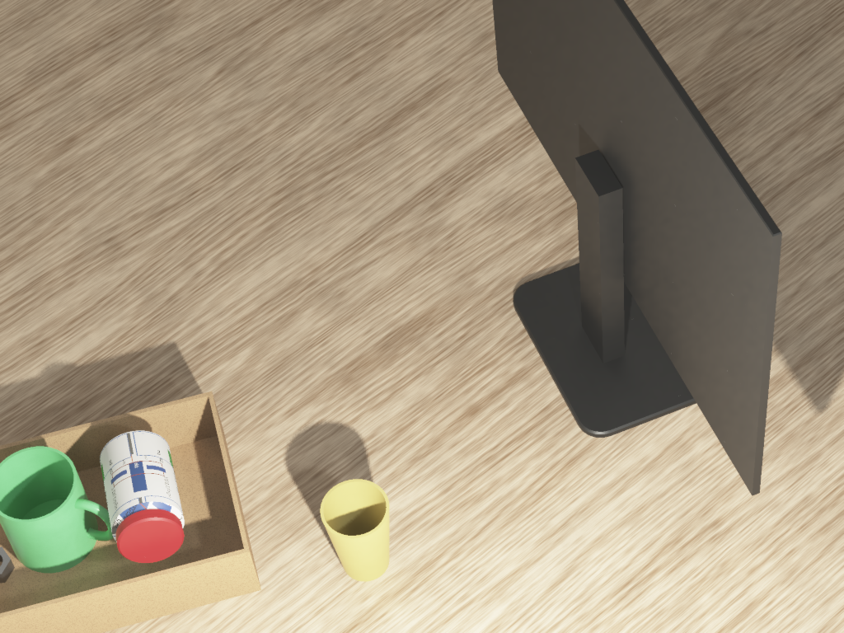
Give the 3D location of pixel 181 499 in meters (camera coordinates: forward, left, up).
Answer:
(2.060, 0.249, -0.190)

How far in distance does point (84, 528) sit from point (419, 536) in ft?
1.10

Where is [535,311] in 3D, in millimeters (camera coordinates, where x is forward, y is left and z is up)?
(2159, -123, 5)

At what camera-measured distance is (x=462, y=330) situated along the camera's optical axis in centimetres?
216.5

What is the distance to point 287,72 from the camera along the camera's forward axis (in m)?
2.43

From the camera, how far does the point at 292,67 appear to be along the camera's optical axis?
2.43m

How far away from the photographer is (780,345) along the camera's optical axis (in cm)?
211.5

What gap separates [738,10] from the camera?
2.43 m

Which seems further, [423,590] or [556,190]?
[556,190]

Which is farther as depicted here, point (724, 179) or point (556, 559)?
point (556, 559)

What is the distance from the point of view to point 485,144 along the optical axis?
2.33 m

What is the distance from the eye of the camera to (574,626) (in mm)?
1933

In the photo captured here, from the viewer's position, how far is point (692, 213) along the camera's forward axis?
172.7 cm

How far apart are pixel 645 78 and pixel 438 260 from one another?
0.56 m

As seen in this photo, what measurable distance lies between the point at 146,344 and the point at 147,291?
0.08 metres

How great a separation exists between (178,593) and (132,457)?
140mm

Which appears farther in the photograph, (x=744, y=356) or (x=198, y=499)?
(x=198, y=499)
